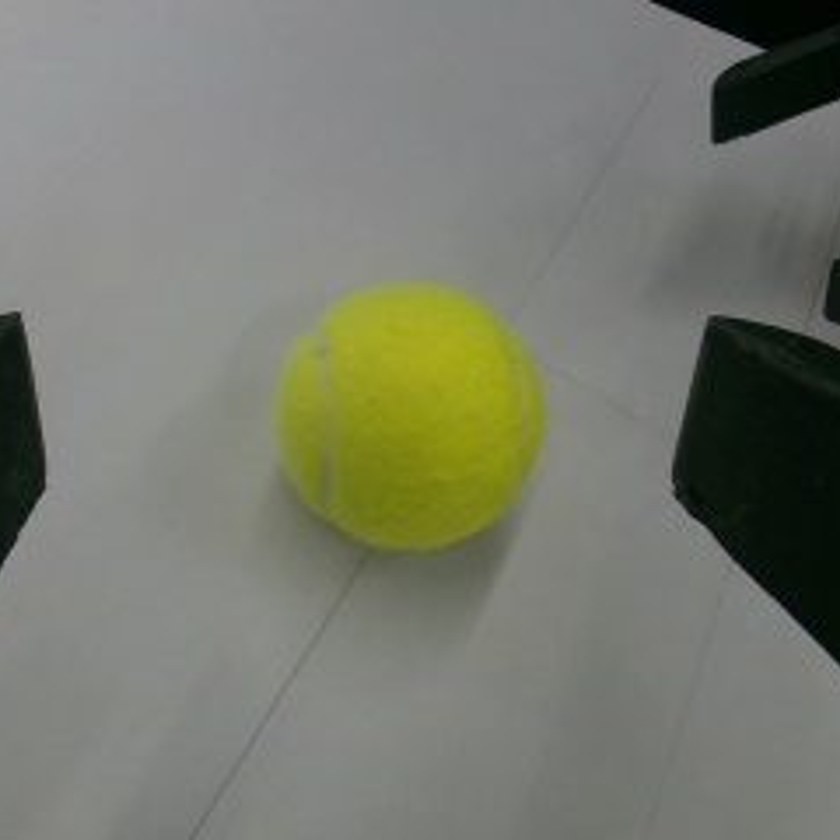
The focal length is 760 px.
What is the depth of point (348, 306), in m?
0.181
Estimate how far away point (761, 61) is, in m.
0.243
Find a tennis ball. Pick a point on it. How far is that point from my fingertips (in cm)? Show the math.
Where the fingertips would meet: pixel (344, 387), depth ≈ 10.8 cm
Tennis ball: pixel (411, 393), depth ≈ 16.3 cm
Ahead = object depth - fingertip depth = 16.3 - 10.8 = 5.5 cm
Right of the fingertips ≈ 1.7 cm
Down from the fingertips ≈ -0.1 cm
Total distance = √(ahead² + right² + down²) = √(5.5² + 1.7² + (-0.1)²) = 5.8 cm
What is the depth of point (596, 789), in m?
0.186
